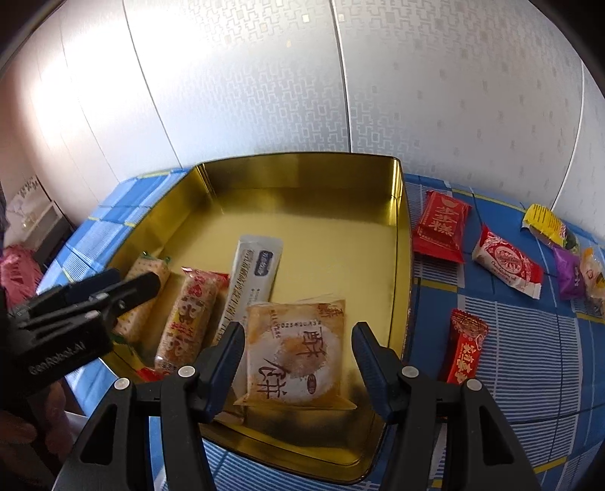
Camera distance of the gold tin at (303, 170)? Reply in plain English.
In this image, the depth of the gold tin at (303, 170) is roughly 27.0 cm.
For this image, determine the depth of the small red bar at (465, 348). Reply in plain English.
In this image, the depth of the small red bar at (465, 348) is roughly 12.2 cm.
What's the distance to the cracker packet at (137, 316) from the camera position? Reply in plain English.
The cracker packet at (137, 316) has a depth from the camera of 17.6 cm.
Depth estimate for the white sachet at (257, 272), please. Reply in plain English.
The white sachet at (257, 272) appears at a camera distance of 20.6 cm.
How far into the scene is the rice bar at (189, 314), counting from the camera? Reply in plain English.
The rice bar at (189, 314) sits 16.4 cm from the camera.
